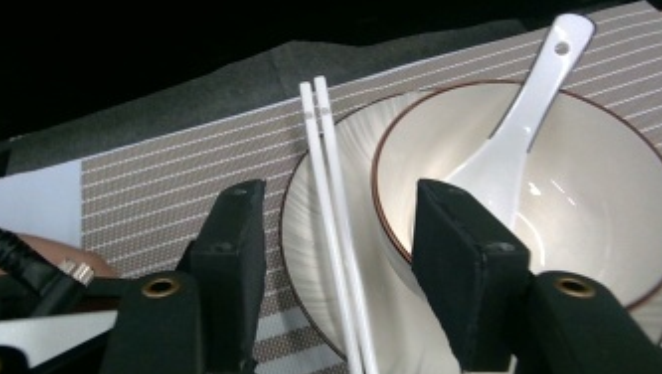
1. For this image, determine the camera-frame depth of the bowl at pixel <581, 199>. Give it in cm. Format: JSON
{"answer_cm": 20.1}
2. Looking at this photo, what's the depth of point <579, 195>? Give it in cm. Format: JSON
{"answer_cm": 20.2}
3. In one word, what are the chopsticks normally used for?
Eating
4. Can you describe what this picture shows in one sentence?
A dark two-fingered gripper is positioned over a place setting with a plate, a bowl holding a white spoon, and a pair of white chopsticks on a striped placemat.
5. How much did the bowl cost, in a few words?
Can't tell from the photo.
